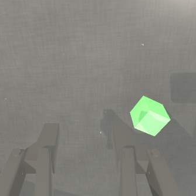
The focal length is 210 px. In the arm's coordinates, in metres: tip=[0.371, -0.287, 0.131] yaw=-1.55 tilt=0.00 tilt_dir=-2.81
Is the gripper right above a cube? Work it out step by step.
Cube: at (149, 116)
Going straight down, the gripper lands at: (85, 65)
Gap right in the picture: about 0.068 m
Gap up in the picture: about -0.047 m
Picture right, in the arm's axes = (cos(yaw), sin(yaw)) = (cos(-1.55), sin(-1.55)) = (0.021, -1.000)
Picture up, in the arm's axes = (-sin(yaw), cos(yaw)) = (1.000, 0.021)
Move = gap right * picture right + gap up * picture up = 0.068 * (0.021, -1.000) + (-0.047) * (1.000, 0.021) = (-0.046, -0.069) m
New position = tip + move = (0.371, -0.287) + (-0.046, -0.069) = (0.325, -0.356) m
Length of the move = sqrt((-0.046)^2 + (-0.069)^2) = 0.083 m
Lined up (within 0.02 m)? 0.083 >= 0.02, so no
